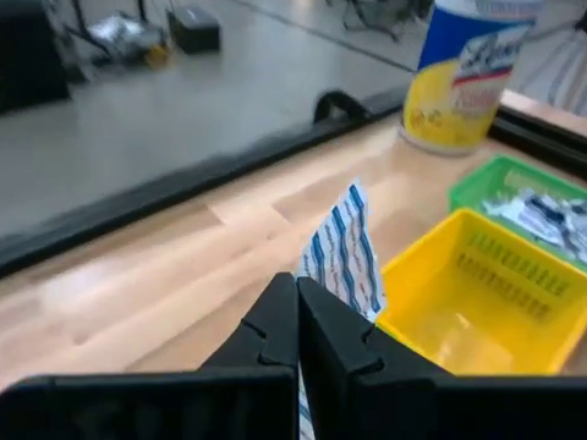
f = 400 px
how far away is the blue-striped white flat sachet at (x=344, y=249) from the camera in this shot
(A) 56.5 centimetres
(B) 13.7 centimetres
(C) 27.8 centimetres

B

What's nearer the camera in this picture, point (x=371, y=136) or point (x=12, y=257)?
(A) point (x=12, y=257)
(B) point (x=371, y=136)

A

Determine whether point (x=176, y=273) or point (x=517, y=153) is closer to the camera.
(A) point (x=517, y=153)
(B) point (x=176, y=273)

B

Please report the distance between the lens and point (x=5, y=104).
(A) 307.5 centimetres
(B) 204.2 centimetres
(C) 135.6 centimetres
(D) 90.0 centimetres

B

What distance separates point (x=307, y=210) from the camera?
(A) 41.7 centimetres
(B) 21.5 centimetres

A

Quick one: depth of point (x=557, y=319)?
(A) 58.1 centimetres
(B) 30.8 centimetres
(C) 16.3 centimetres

B

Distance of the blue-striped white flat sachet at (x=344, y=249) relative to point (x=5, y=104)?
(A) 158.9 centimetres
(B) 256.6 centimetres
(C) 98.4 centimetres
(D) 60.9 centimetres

B

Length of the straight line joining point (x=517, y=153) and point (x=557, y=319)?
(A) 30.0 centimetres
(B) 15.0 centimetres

A

